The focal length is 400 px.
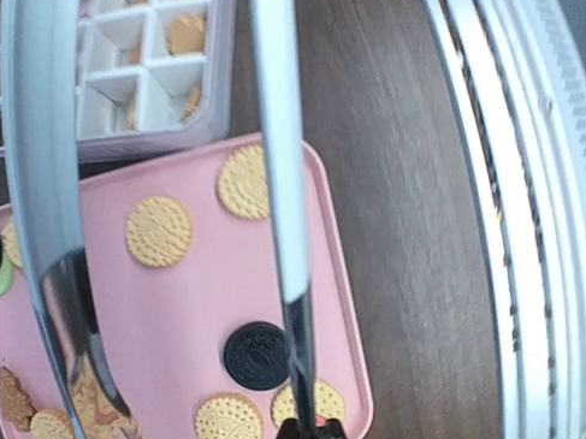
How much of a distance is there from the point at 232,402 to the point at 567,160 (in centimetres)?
29.9

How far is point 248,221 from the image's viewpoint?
0.265 metres

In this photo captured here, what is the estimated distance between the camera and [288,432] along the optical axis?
82 mm

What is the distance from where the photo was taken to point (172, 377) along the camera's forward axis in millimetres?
259

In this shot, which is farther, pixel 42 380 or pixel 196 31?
pixel 42 380

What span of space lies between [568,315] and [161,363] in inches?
11.79

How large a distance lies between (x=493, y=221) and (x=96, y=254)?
0.283 m

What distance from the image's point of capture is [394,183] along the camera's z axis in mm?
266

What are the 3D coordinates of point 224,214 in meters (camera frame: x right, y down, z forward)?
(-0.045, -0.003, 0.266)

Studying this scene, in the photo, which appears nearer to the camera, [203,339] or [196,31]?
[196,31]

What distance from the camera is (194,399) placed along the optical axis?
10.11 inches

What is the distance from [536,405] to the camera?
246 millimetres

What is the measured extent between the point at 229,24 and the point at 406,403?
0.967ft

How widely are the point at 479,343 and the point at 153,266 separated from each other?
23.0cm

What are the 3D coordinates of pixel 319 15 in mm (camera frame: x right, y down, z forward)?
(19, -154, 279)

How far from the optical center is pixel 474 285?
257 mm

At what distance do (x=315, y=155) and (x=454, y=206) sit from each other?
0.331 ft

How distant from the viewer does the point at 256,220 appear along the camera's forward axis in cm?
26.5

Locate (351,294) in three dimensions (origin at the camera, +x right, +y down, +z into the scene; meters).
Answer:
(0.039, 0.049, 0.261)

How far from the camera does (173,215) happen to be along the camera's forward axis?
0.258 metres
